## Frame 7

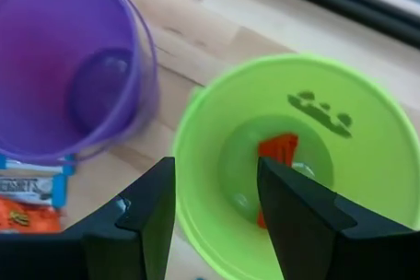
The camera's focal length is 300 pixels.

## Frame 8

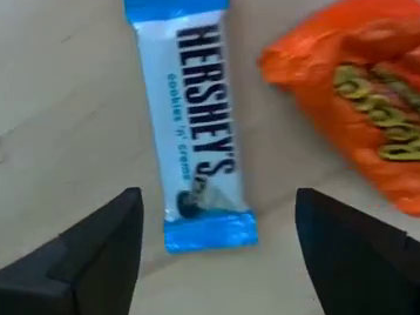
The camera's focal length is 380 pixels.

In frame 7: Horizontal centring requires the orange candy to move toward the right.
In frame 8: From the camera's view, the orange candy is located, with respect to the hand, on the right.
